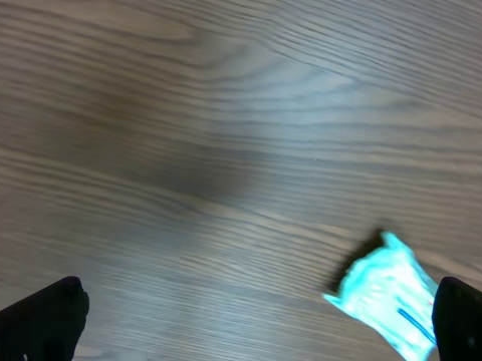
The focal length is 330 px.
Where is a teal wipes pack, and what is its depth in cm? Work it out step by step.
Position in the image: (388, 289)
Opposite edges: (373, 328), (424, 273)
Span in the image = sqrt((424 - 373)**2 + (328 - 273)**2) = 75 px
True span ~ 6.6 cm
Depth = focal length * true span / span in the image = 330 * 6.6 / 75 = 29.0 cm
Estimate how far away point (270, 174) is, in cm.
26.5
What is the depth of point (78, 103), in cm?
24.1
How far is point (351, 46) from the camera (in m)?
0.246
